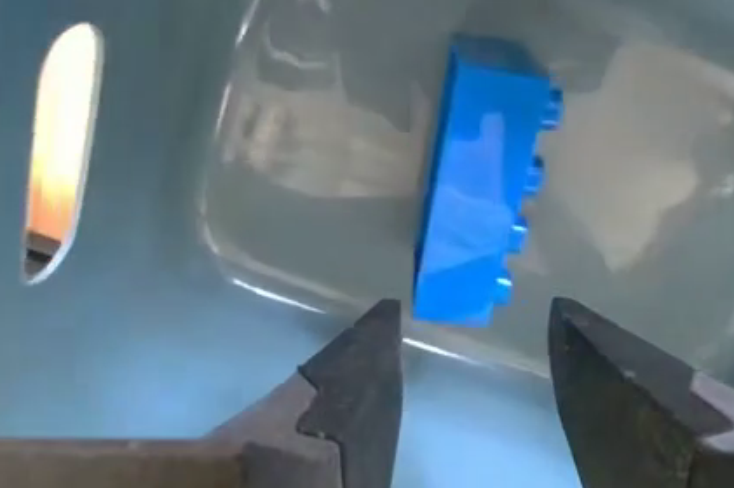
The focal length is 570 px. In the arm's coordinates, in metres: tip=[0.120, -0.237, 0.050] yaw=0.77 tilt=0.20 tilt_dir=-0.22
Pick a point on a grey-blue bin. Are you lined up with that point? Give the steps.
Grey-blue bin: pixel (11, 241)
Where the gripper would land: (441, 239)
Gap right in the picture ~ -0.075 m
Gap up in the picture ~ 0.025 m
Picture right, in the arm's axes = (cos(yaw), sin(yaw)) = (cos(0.77), sin(0.77)) = (0.718, 0.696)
Picture up, in the arm's axes = (-sin(yaw), cos(yaw)) = (-0.696, 0.718)
Move = gap right * picture right + gap up * picture up = -0.075 * (0.718, 0.696) + 0.025 * (-0.696, 0.718) = (-0.071, -0.034) m
Target = tip + move = (0.120, -0.237) + (-0.071, -0.034) = (0.049, -0.271) m
Distance to move = sqrt((-0.071)**2 + (-0.034)**2) = 0.079 m
Lined up (within 0.02 m)? 0.079 >= 0.02, so no
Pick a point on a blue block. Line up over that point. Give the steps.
Blue block: pixel (480, 178)
Where the gripper would land: (441, 239)
Gap right in the picture ~ 0.009 m
Gap up in the picture ~ 0.016 m
Picture right, in the arm's axes = (cos(yaw), sin(yaw)) = (cos(0.77), sin(0.77)) = (0.718, 0.696)
Picture up, in the arm's axes = (-sin(yaw), cos(yaw)) = (-0.696, 0.718)
Move = gap right * picture right + gap up * picture up = 0.009 * (0.718, 0.696) + 0.016 * (-0.696, 0.718) = (-0.005, 0.018) m
Target = tip + move = (0.120, -0.237) + (-0.005, 0.018) = (0.115, -0.219) m
Distance to move = sqrt((-0.005)**2 + 0.018**2) = 0.019 m
Already lined up (within 0.02 m)? 0.019 < 0.02, so yes
